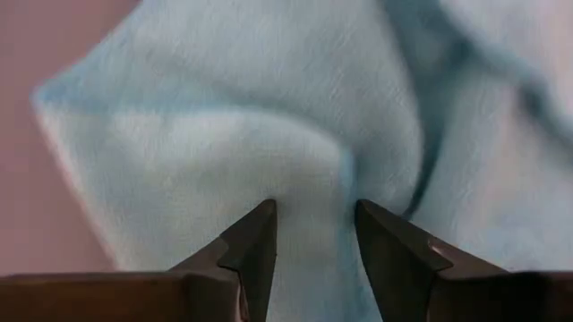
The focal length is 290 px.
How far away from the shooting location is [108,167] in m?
0.11

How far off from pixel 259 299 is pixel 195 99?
7.2 centimetres

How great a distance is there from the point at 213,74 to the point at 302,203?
5.7 centimetres

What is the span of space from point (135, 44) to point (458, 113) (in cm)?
11.8

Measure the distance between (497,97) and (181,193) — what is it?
0.12m

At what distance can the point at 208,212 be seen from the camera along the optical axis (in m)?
0.11

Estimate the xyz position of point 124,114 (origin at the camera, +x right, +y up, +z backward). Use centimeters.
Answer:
(-6.1, 1.9, -10.6)

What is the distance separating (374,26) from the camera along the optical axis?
0.335 feet

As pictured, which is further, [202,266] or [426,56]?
[426,56]

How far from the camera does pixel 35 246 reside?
0.370 feet

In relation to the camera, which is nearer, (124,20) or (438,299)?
(438,299)

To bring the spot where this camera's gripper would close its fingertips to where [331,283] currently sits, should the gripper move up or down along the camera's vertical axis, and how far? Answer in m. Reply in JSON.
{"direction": "down", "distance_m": 0.027}

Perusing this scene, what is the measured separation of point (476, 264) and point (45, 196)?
0.14 metres

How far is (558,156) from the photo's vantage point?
10.6 cm

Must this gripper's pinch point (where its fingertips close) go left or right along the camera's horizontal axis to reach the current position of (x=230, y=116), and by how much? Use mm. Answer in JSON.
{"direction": "left", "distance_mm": 32}

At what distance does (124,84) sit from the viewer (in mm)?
105

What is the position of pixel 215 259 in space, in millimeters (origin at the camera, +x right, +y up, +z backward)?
(-16, -21, -63)

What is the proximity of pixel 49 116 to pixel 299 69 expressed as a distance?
92 millimetres

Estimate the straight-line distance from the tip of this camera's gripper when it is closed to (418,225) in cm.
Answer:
4.0

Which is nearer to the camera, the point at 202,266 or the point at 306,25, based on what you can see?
the point at 202,266

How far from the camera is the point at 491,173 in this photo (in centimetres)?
10.5

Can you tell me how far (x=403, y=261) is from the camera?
0.07m

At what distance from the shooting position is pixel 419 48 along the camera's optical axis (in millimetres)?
105

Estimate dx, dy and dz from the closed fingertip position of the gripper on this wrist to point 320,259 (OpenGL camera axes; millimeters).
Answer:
(2, -18, -3)

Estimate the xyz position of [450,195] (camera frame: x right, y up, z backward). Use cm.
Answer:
(6.0, -1.2, -10.7)
